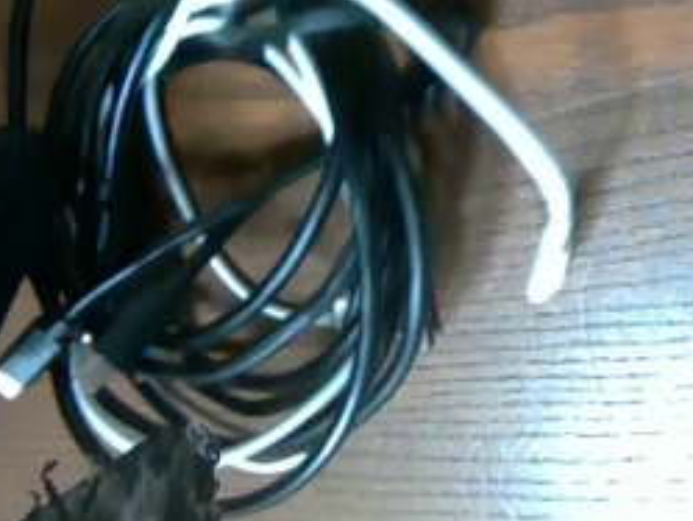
Prompt: Point [655, 140]: more than 15 inches from the lens or not? Return a boolean.
Response: false

Prompt: Distance, point [98, 121] to point [596, 65]? A rough figure will do.
Response: 5 inches

Prompt: Is the gap between the camera and point [516, 243] smaller than 10 inches? Return a boolean.
Response: true

Prompt: Which has the larger depth value, point [596, 65] or point [146, 43]?
Response: point [146, 43]

Prompt: Distance of point [109, 93] from the lens? A rough figure will do.
Response: 9 inches

